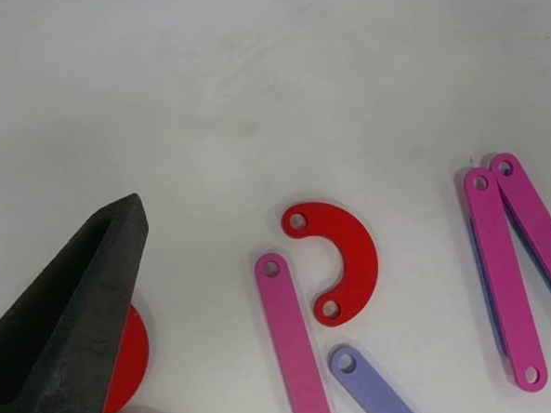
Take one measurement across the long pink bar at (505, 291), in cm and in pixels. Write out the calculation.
Real size ≈ 13.0 cm
Endpoints: (473, 168), (532, 390)
Size in pixels = sqrt((532 - 473)^2 + (390 - 168)^2) = 230 px
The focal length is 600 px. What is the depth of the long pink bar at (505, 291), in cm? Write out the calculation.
Depth = focal length * real size / size in pixels = 600 * 13.0 / 230 = 33.9 cm
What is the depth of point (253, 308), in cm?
31.6
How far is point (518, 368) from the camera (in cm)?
33.4
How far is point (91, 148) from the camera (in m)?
0.31
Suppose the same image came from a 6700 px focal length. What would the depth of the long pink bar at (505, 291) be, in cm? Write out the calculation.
Depth = focal length * real size / size in pixels = 6700 * 13.0 / 230 = 378.7 cm
